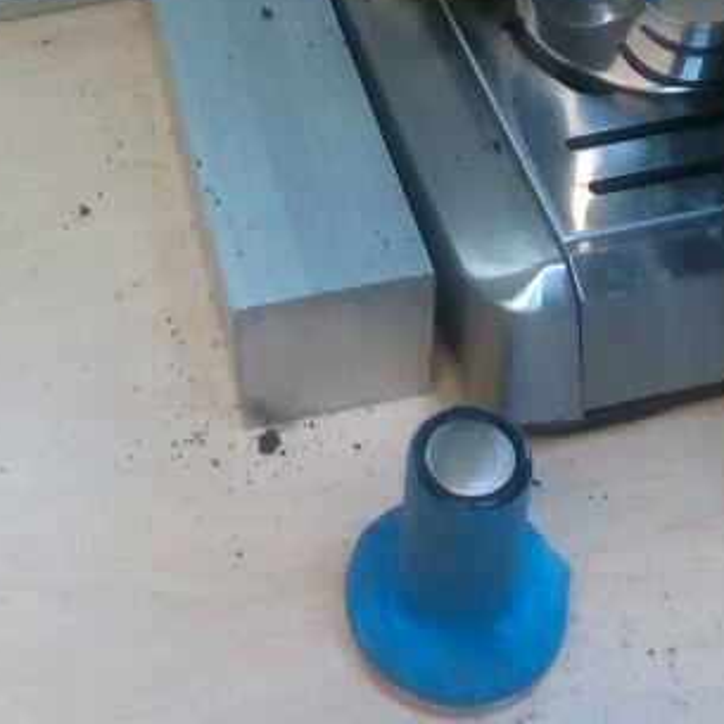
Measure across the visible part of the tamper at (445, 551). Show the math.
True size ≈ 4.6 cm
Edges: (380, 516), (566, 616)
Size in pixels = √((566 - 380)² + (616 - 516)²) = 211 px
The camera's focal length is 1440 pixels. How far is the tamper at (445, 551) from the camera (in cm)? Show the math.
Distance = focal length × true size / size in pixels = 1440 × 4.6 / 211 = 31.4 cm
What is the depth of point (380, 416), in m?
0.374
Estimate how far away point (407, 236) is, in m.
0.353
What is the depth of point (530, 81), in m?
0.374
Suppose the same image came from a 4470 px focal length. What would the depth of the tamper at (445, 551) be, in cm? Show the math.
Distance = focal length × true size / size in pixels = 4470 × 4.6 / 211 = 97.5 cm
